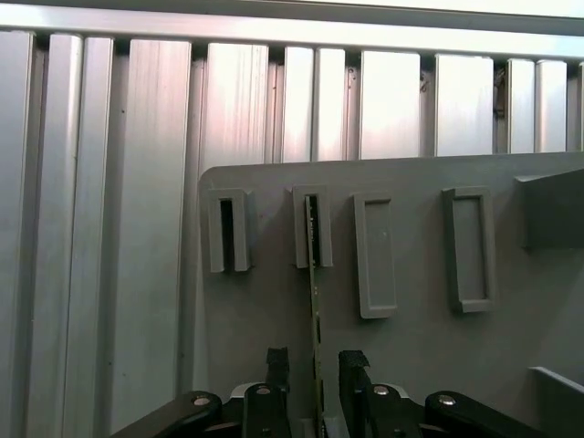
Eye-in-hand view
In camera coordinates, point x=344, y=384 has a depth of 5.3 in.
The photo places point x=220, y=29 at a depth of 7.3 in.
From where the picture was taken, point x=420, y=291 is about 6.9 in away.
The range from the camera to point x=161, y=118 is 7.2 in.
